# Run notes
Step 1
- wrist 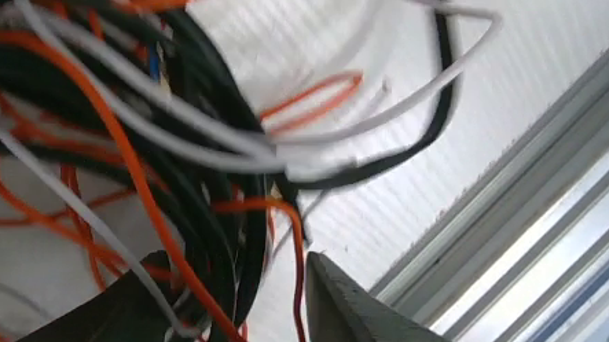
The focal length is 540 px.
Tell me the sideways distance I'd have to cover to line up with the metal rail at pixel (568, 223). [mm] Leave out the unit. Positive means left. -142
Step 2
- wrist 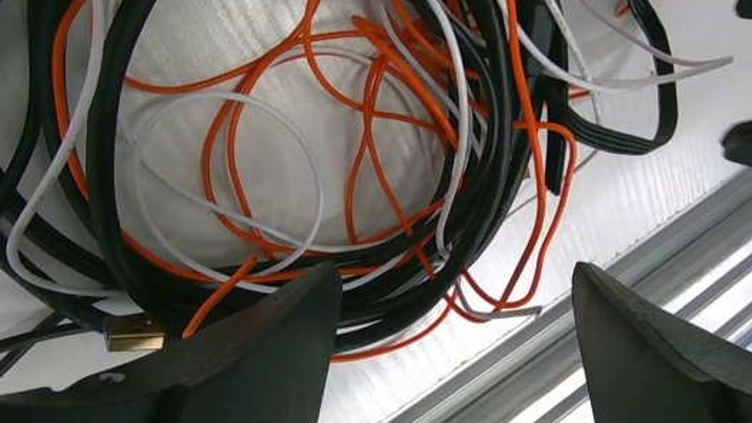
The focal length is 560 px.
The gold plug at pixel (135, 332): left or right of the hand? left
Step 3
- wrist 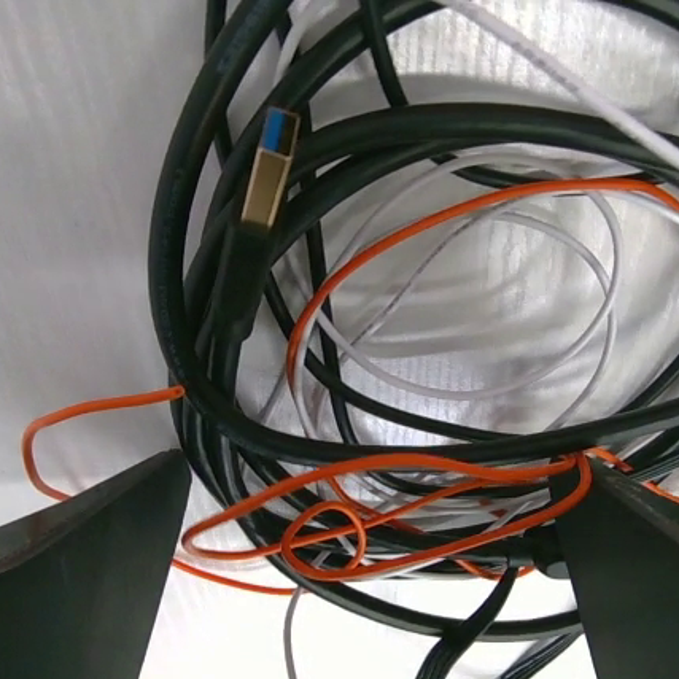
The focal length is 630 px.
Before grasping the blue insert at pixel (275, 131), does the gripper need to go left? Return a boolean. True
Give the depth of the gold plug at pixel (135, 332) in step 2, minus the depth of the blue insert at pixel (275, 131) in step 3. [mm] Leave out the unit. 52
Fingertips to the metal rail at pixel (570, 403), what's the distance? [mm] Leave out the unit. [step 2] 142
